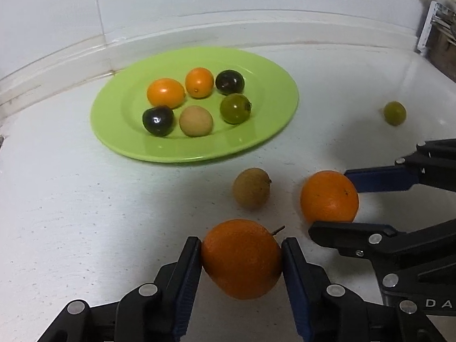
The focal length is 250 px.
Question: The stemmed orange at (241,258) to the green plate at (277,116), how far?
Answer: 6.0 inches

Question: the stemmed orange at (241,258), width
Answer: 1.3 inches

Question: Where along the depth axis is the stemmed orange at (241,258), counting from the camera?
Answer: 3.9 inches

